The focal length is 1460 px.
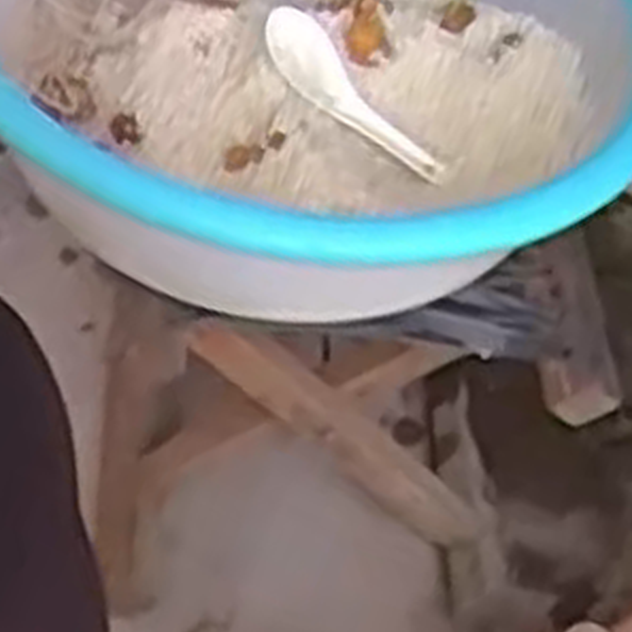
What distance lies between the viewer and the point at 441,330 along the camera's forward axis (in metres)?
0.70

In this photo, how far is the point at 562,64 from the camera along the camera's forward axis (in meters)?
0.73

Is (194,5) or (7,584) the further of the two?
(194,5)

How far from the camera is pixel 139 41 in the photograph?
0.77 metres

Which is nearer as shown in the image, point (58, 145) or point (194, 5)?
point (58, 145)

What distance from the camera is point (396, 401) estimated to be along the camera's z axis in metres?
0.97

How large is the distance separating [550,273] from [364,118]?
123 mm

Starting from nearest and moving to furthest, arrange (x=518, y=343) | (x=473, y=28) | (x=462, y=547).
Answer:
(x=518, y=343), (x=473, y=28), (x=462, y=547)

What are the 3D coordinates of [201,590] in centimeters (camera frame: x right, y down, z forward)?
(-6.8, 16.2, 87.6)

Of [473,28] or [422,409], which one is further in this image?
[422,409]

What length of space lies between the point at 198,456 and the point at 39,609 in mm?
465

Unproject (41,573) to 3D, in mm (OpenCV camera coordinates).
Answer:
(-75, 70, 398)

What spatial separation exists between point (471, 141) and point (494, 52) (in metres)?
0.06

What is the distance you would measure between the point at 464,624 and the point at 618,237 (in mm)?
335

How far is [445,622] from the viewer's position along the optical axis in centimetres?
89.1

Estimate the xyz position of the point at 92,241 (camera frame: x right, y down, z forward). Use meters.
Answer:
(-0.102, -0.034, 0.664)

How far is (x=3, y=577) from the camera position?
1.312 feet

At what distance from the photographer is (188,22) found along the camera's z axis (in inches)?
30.35

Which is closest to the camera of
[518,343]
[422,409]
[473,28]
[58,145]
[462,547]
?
[58,145]

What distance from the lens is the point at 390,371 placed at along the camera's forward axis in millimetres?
769

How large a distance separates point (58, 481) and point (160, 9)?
1.446ft

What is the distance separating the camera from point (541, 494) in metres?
1.01

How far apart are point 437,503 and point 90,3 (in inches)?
13.76
